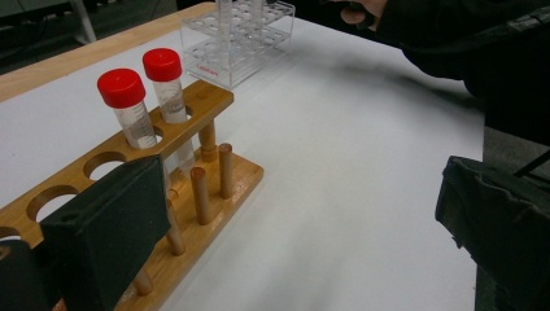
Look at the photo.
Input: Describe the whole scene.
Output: A wooden rack holding two clear tubes with red caps stands on a white surface, with a clear plastic rack holding more tubes behind it. Dark gripper fingers show at the left and right of the view. Part of a person in dark clothing is visible at the top right.
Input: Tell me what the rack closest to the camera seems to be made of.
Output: It seems to be made of light brown wood.
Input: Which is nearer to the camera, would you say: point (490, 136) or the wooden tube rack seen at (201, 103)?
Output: Of point (490, 136) and the wooden tube rack seen at (201, 103), the camera is closer to the wooden tube rack seen at (201, 103).
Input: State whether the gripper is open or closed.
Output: The gripper is open.
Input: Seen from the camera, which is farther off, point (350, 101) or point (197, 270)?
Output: Checking point (350, 101) against point (197, 270), the farther from the camera turns out to be point (350, 101).
